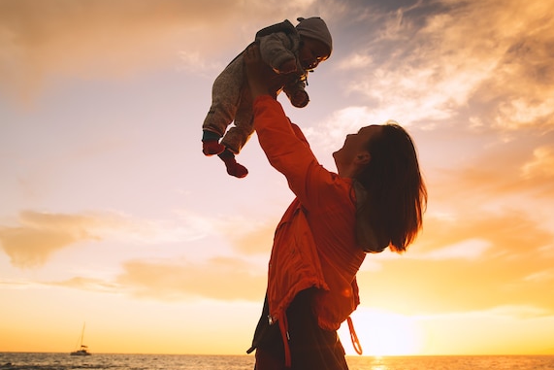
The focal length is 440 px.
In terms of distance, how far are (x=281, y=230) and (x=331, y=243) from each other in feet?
0.80

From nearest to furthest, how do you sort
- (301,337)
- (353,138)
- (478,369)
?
(301,337), (353,138), (478,369)

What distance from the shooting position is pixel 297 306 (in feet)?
6.33

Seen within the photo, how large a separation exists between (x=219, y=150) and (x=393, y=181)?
3.12ft

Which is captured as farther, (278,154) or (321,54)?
(321,54)

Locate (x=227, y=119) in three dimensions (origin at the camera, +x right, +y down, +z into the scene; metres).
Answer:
(-0.27, -0.36, 2.45)

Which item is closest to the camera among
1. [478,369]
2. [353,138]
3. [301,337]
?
[301,337]

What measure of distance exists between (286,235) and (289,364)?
1.84 ft

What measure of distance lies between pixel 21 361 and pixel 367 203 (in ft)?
309

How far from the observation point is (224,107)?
2.41 metres

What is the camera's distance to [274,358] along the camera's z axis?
1953 millimetres

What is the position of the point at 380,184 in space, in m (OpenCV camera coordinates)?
(0.49, 0.00, 2.11)

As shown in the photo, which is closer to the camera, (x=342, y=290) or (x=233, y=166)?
(x=342, y=290)

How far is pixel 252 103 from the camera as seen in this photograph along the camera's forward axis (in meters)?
2.37

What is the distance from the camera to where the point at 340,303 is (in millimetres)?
1975

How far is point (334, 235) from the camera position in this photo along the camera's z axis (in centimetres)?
202

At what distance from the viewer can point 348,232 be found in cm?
203

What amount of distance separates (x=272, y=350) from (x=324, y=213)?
2.15 feet

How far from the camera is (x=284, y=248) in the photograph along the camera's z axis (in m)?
2.00

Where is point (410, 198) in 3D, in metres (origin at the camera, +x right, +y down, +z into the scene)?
(0.64, 0.06, 2.11)

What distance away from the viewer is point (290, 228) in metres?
2.07

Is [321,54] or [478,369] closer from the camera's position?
[321,54]

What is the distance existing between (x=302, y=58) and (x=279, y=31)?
0.79 ft
